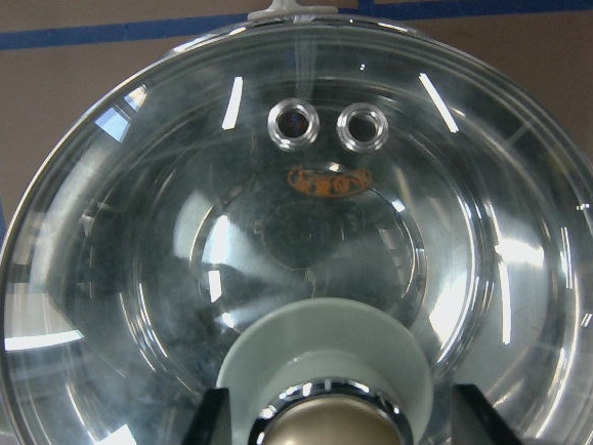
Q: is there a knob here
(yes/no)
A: Yes
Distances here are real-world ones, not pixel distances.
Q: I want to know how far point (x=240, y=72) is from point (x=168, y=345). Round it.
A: 6 inches
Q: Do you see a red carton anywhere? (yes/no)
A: No
